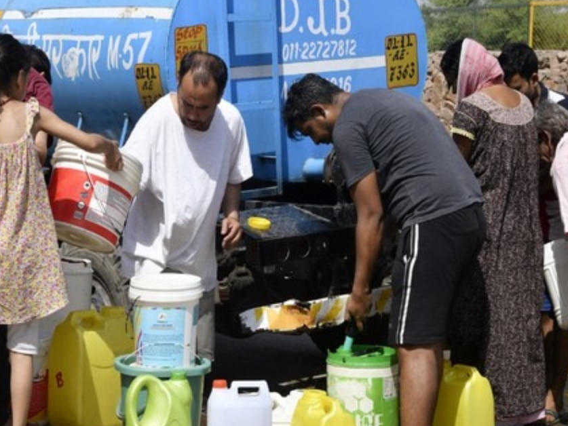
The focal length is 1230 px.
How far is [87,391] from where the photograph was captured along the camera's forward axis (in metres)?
5.74

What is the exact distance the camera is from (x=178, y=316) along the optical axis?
5392 mm

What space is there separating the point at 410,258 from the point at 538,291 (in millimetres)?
1035

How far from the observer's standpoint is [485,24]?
28685 mm

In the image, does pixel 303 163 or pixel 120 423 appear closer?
pixel 120 423

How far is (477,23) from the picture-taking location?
26.0m

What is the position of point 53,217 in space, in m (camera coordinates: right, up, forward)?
(-1.05, -0.02, 5.58)

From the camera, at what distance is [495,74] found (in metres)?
6.22

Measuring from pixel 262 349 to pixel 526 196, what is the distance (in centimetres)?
303

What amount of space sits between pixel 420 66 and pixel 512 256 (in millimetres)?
2124

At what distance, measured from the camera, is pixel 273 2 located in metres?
6.83

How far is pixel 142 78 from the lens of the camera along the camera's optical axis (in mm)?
6652

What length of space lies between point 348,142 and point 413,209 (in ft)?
1.36

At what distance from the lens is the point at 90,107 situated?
7157 mm

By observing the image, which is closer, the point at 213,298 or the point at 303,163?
the point at 213,298

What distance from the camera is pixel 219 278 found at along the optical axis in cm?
658

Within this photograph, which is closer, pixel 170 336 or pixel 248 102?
pixel 170 336

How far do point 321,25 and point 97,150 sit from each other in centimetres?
222

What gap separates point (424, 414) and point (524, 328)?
3.06ft

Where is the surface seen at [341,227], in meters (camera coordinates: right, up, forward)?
(0.32, -0.08, 6.86)

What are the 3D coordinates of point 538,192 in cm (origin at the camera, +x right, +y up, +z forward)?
(129, 10, 625)
